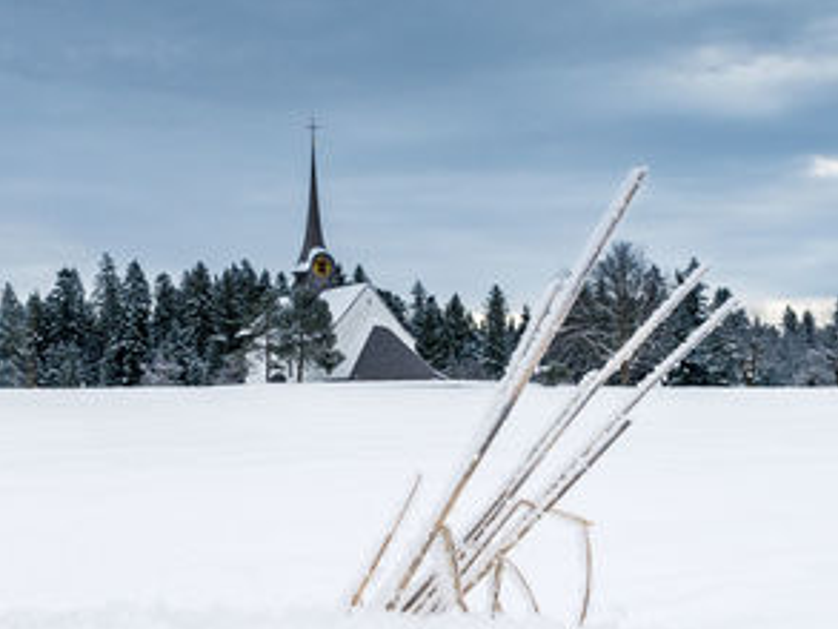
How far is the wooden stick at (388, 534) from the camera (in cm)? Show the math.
Edge pixels: (421, 473), (352, 608)
Physical size ≈ 21.4 cm
Apparent size = √((421 − 352)² + (608 − 473)²) = 152 px
Focal length ≈ 960 px
Distance = focal length × physical size / apparent size = 960 × 21.4 / 152 = 135.2 cm
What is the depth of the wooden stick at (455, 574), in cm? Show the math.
Edge pixels: (444, 526), (459, 611)
Physical size ≈ 10.5 cm
Apparent size = √((459 − 444)² + (611 − 526)²) = 86 px
Distance = focal length × physical size / apparent size = 960 × 10.5 / 86 = 117.2 cm
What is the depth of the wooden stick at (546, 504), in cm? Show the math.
Edge pixels: (462, 579), (626, 417)
Physical size ≈ 30.4 cm
Apparent size = √((626 − 462)² + (579 − 417)²) = 231 px
Distance = focal length × physical size / apparent size = 960 × 30.4 / 231 = 126.3 cm
